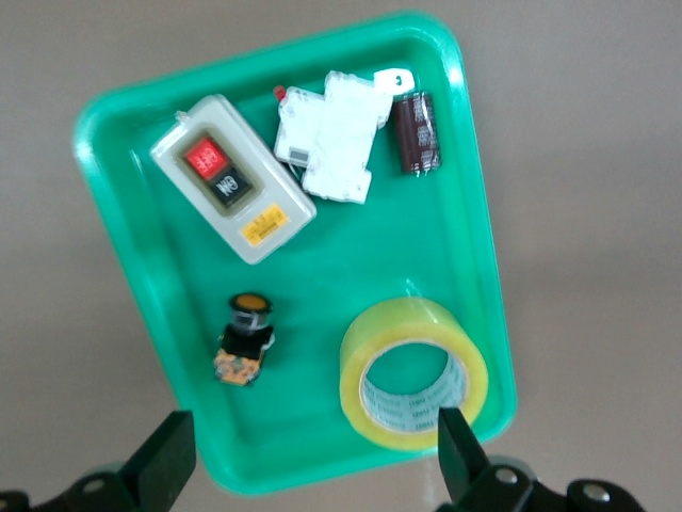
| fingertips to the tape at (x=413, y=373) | 209mm. |
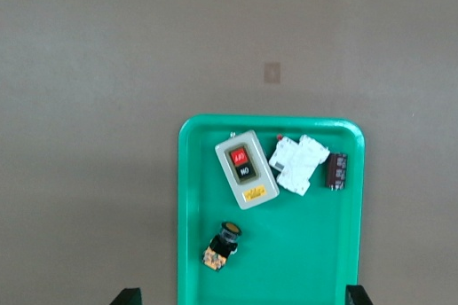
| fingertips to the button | 346mm. |
